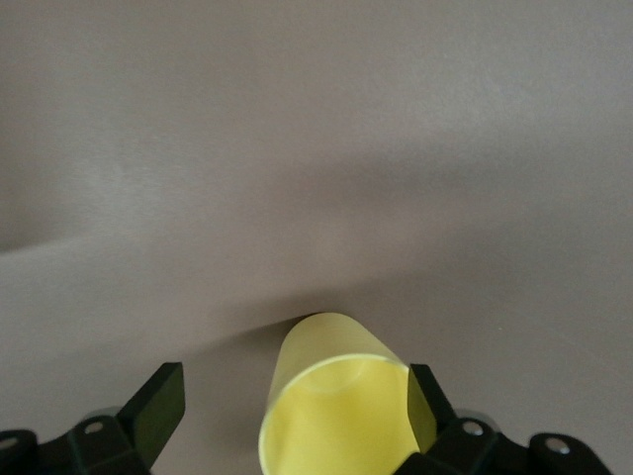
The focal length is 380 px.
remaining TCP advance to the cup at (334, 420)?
4.2 centimetres
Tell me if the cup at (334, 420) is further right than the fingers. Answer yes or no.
Yes
